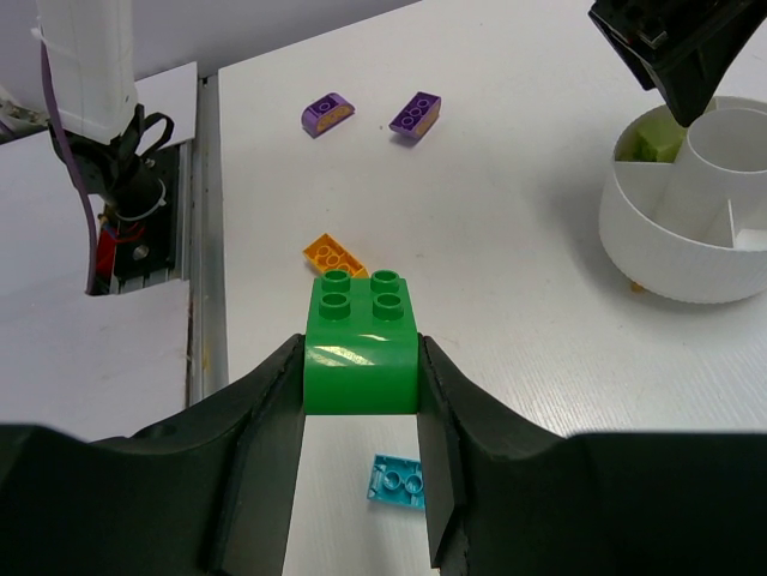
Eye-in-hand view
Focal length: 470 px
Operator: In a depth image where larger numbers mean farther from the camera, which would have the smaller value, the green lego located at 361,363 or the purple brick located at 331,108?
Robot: The green lego
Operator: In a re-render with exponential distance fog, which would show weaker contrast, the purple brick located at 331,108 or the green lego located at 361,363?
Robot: The purple brick
